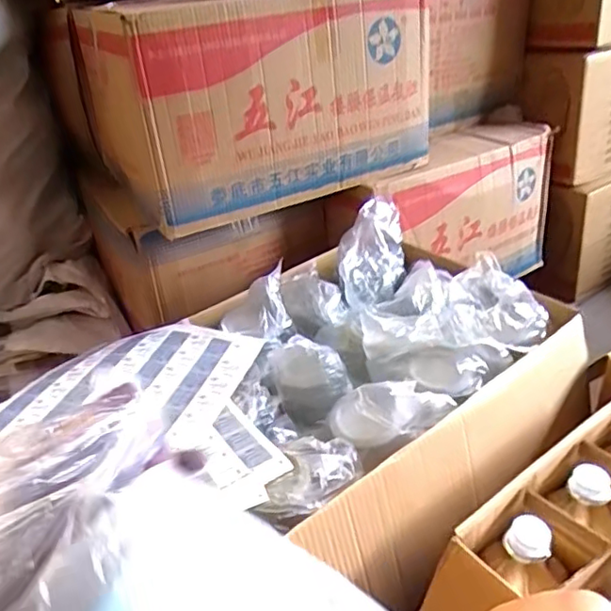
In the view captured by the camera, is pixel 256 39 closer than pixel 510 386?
No

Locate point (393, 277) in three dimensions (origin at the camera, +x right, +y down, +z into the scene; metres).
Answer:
(0.150, -0.049, 1.027)

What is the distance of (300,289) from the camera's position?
102.9 cm

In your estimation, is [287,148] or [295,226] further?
[295,226]

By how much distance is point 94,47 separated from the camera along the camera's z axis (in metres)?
1.00

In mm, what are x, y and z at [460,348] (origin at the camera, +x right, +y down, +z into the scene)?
(205, 57, 795)

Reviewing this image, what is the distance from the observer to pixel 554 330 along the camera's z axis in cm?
88.2

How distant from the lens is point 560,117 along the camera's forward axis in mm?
1485

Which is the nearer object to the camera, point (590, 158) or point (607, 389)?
point (607, 389)

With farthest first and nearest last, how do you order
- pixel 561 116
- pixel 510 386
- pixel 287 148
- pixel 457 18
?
pixel 561 116 > pixel 457 18 > pixel 287 148 > pixel 510 386

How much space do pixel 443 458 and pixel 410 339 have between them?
167mm

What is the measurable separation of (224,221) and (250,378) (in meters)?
0.33

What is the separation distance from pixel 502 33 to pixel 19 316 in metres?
1.35

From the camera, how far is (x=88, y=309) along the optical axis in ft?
4.48

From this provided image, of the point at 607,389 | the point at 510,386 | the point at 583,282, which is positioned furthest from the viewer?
the point at 583,282

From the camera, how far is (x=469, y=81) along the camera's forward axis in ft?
4.62

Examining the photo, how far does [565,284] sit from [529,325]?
2.868 feet

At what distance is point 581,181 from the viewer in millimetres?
1523

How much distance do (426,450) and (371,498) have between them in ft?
0.30

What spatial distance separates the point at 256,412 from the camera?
80.5 centimetres

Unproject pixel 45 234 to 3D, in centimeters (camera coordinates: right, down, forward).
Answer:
(-61.9, -16.8, 139.9)

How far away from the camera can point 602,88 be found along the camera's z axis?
1.46 m

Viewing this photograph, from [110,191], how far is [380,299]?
745 mm
